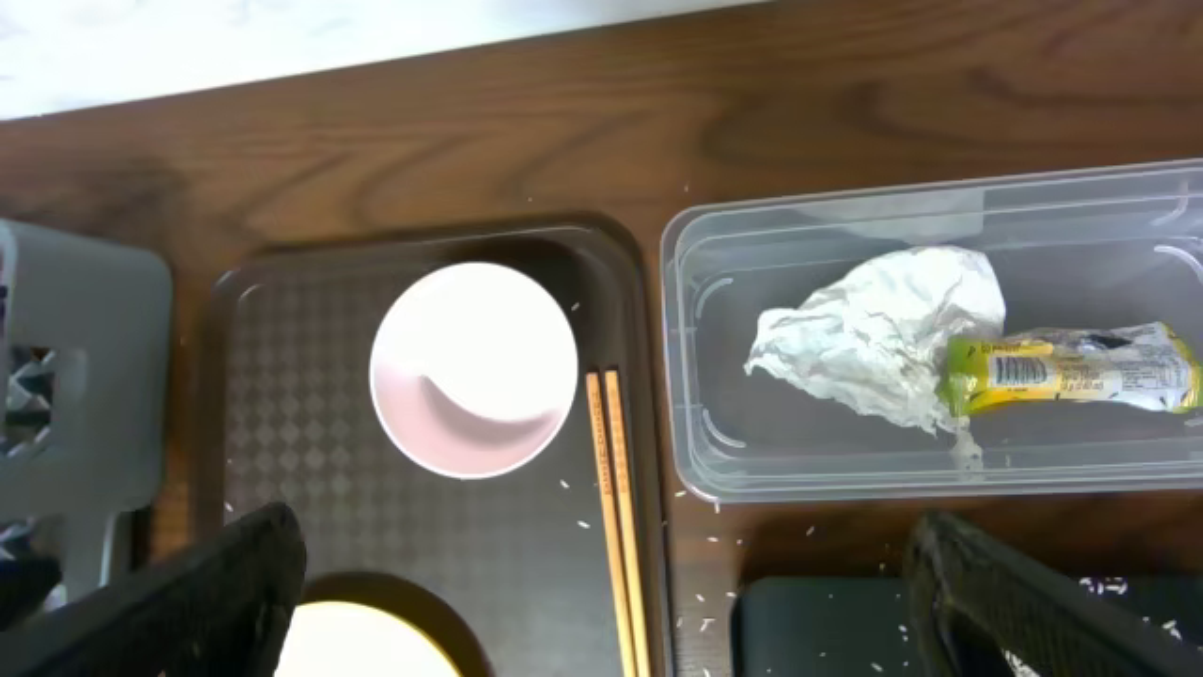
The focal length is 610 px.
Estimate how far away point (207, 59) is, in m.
0.41
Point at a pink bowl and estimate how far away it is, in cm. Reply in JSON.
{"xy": [474, 346], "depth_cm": 37.8}
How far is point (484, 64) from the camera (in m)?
0.42
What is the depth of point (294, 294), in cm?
41.2
